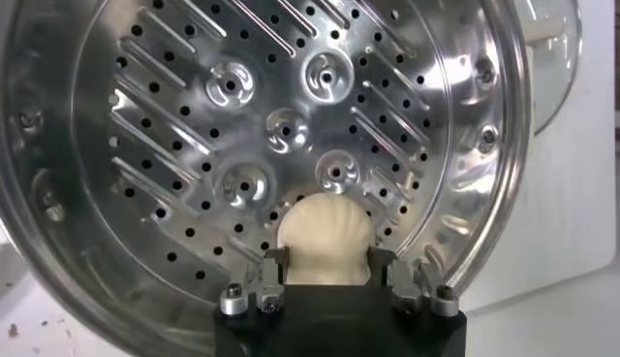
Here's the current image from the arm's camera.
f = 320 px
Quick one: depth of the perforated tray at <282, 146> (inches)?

10.2 in

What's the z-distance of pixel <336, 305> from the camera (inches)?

5.9 in

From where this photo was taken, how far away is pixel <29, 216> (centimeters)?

18.4 cm

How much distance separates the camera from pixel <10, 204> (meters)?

0.171 m

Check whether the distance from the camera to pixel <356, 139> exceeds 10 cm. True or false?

True

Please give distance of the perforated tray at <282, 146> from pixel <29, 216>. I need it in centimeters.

16.6 cm

